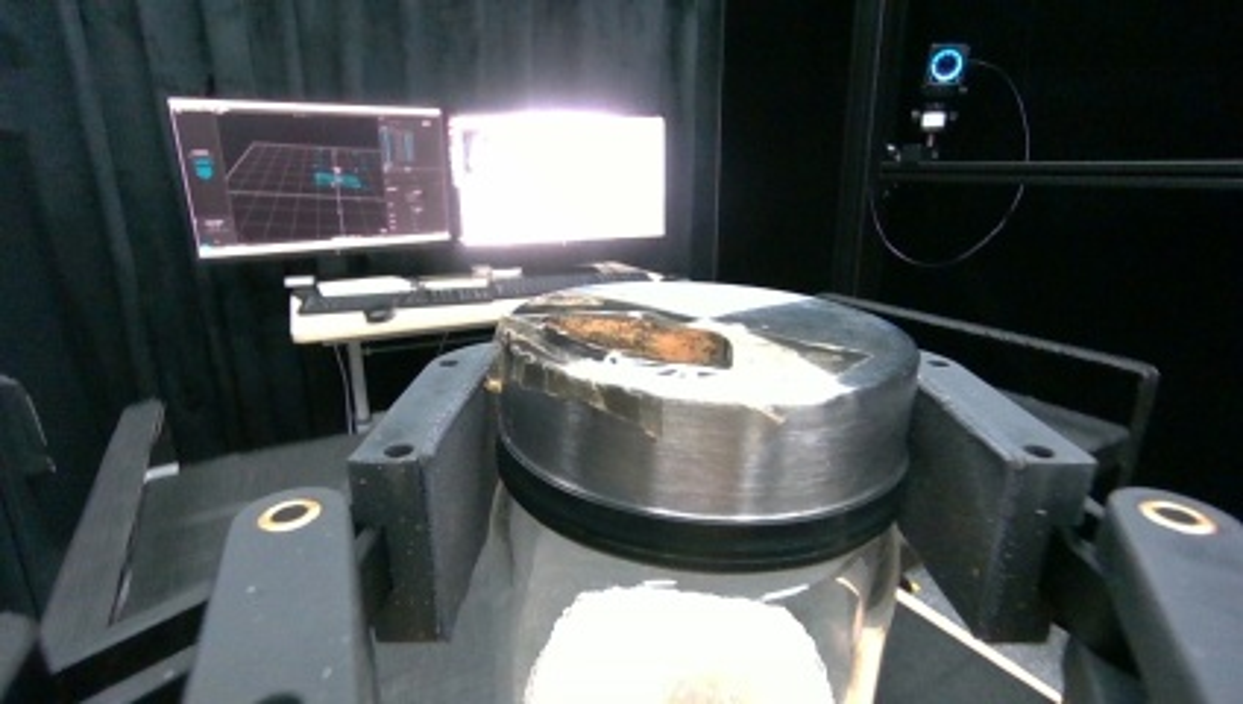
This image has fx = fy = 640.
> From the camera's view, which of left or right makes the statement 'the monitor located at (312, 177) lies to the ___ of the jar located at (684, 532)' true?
left
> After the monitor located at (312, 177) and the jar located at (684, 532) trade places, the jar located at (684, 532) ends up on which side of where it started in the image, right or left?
left
